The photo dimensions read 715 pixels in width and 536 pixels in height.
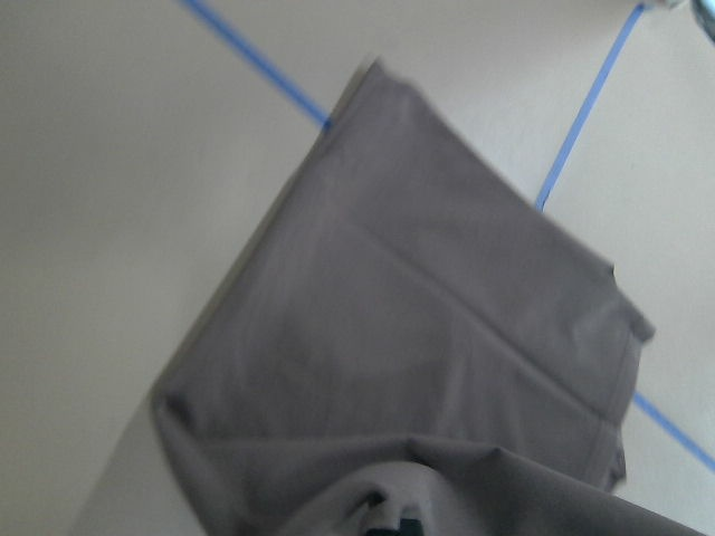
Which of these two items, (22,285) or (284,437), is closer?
(22,285)

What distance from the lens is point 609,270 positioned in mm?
465

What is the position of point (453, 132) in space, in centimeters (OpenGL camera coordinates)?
(7.5, 10.9, -40.9)

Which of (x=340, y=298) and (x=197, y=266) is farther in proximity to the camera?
(x=340, y=298)

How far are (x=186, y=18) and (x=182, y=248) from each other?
0.148 metres

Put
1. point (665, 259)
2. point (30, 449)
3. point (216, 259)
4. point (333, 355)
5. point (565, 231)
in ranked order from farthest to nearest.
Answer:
point (665, 259), point (565, 231), point (333, 355), point (216, 259), point (30, 449)

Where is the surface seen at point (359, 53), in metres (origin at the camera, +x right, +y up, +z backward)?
(0.001, 0.160, -0.381)

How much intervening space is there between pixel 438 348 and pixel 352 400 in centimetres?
7.7

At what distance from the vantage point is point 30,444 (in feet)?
0.884

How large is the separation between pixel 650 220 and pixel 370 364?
328 millimetres

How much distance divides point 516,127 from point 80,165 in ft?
1.085

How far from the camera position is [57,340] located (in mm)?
281

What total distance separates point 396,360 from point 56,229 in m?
0.225

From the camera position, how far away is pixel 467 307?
1.300 ft

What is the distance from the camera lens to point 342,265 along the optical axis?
35.6 centimetres

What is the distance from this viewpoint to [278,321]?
333 mm

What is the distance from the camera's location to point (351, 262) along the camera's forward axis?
35.9cm

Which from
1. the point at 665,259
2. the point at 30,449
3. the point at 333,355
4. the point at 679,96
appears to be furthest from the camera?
the point at 679,96

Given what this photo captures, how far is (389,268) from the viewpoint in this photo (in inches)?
14.62

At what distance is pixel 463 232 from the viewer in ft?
1.320

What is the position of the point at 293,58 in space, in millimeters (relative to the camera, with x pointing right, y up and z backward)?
(-45, 147, -358)

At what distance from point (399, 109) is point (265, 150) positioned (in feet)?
0.365

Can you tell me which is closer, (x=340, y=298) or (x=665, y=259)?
(x=340, y=298)
